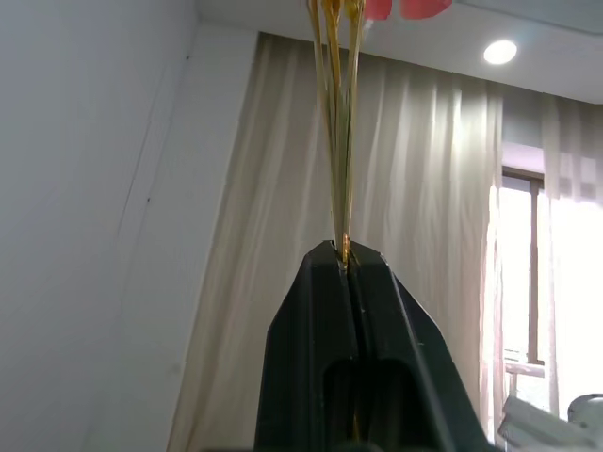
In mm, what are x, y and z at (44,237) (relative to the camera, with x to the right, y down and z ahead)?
(-585, 23, 842)

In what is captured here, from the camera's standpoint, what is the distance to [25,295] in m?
0.817

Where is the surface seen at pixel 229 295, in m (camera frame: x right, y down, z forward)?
(-0.245, 0.231, 1.275)

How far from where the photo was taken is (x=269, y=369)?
0.062 m

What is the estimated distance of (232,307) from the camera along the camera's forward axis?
1267mm

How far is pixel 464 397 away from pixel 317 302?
2.8cm

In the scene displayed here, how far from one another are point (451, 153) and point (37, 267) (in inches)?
56.35

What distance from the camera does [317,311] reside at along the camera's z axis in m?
0.067

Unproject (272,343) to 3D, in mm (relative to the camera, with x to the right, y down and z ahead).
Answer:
(-5, 20, 66)

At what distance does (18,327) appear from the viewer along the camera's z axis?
31.89 inches

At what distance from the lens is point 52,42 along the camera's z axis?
0.789m

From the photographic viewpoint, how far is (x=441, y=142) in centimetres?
150.2

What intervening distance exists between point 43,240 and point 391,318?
98.4 centimetres

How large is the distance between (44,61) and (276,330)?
3.186 ft

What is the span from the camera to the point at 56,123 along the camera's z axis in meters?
0.828

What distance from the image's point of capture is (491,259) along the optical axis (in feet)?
4.679

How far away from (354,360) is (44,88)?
38.42 inches
